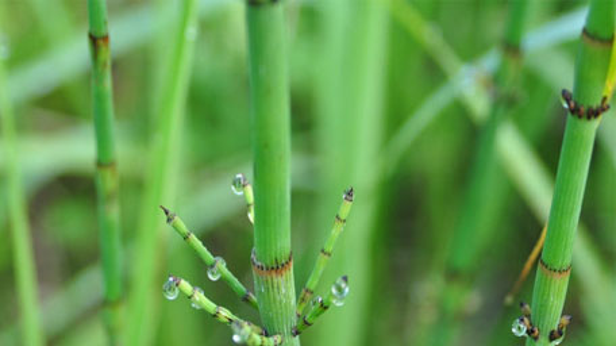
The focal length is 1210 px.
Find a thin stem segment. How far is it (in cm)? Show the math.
Pixel: (326, 252)
Edge pixels: (297, 316), (351, 187)
Size in pixels = sqrt((351 - 297)^2 + (316 - 187)^2) = 140 px
Physical size ≈ 1.9 cm
Distance = focal length * physical size / size in pixels = 1210 * 1.9 / 140 = 16.4 cm
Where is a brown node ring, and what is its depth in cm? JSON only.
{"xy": [582, 108], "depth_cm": 15.6}
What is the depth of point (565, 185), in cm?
16.0
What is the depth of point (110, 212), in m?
0.205
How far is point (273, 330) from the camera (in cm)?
16.1
